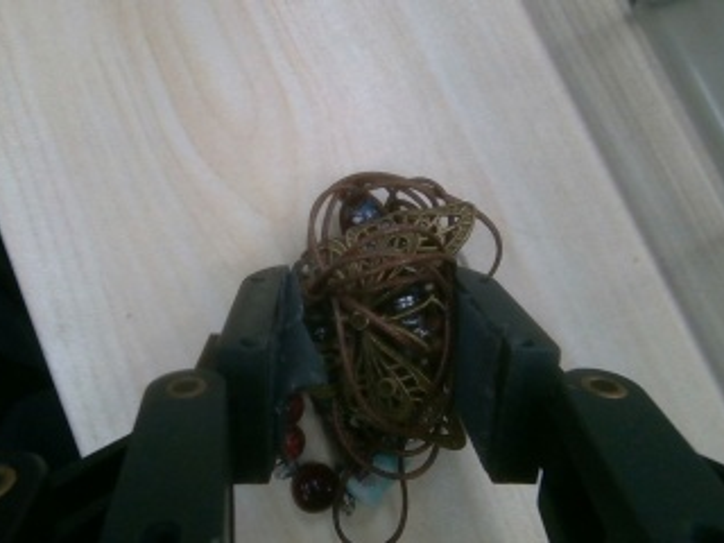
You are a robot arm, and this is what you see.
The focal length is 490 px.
[request] Compute the norm of the vector from the point at (28,166) to the point at (326,202). I need it in centimetres. Answer in a sentence.
[reply] Between the point at (28,166) and the point at (326,202), the distance is 7.2 centimeters.
[request] From the point at (632,53), how far is the point at (609,514), in centimetres? Answer in a sentence.
[reply] As the crow flies, the point at (632,53) to the point at (609,514) is 11.6 centimeters.
[request] What depth would a depth sensor at the camera report for the point at (28,166), in centimetres? Answer in a sentence.
[reply] From the lens, the point at (28,166) is about 11.0 centimeters away.
[request] Distance of the point at (406,207) from the lens, in centimetres? Answer in a sentence.
[reply] The point at (406,207) sits 9.0 centimeters from the camera.
